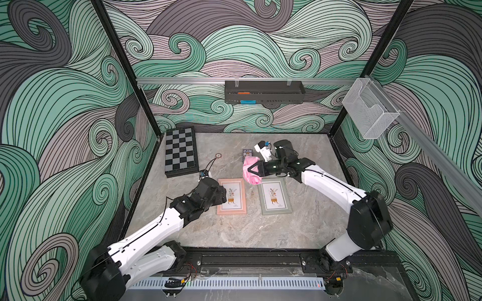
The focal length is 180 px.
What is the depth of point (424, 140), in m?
0.637
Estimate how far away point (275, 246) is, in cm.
79.6
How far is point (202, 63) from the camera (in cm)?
92.0
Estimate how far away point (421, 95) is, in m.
0.675
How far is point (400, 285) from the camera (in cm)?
69.4
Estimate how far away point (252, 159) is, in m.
0.797
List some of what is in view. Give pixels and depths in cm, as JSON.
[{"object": "black white chessboard", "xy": [181, 156], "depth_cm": 106.6}]
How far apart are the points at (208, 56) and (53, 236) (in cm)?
89.9
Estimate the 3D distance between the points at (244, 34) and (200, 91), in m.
0.383
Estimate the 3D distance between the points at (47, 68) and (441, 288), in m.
1.431
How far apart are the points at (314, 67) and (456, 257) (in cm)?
88.7
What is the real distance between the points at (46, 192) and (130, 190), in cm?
43.8
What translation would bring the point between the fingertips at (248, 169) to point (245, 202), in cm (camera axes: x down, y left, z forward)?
17.6, 0.7, 8.6
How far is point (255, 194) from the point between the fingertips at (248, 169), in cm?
20.4
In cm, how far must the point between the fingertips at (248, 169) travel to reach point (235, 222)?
26.6
